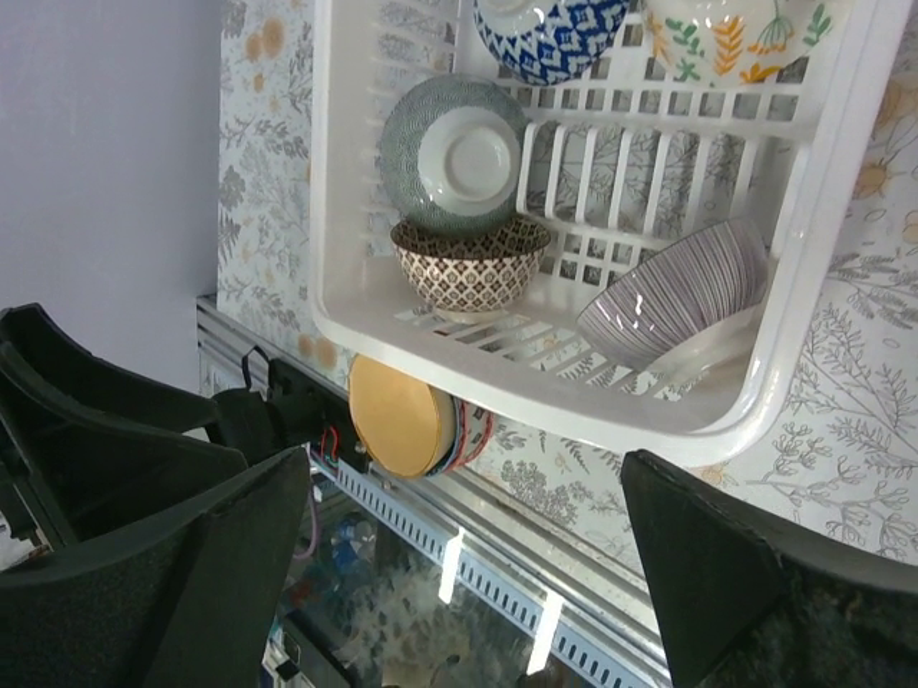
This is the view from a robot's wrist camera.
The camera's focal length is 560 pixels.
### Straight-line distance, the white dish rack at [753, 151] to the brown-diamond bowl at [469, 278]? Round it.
I'd say 19 cm.

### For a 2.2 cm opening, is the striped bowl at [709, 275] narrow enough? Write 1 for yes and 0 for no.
0

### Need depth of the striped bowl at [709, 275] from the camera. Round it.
I'd estimate 27 cm.

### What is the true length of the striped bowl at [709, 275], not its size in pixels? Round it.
It measures roughly 10 cm.

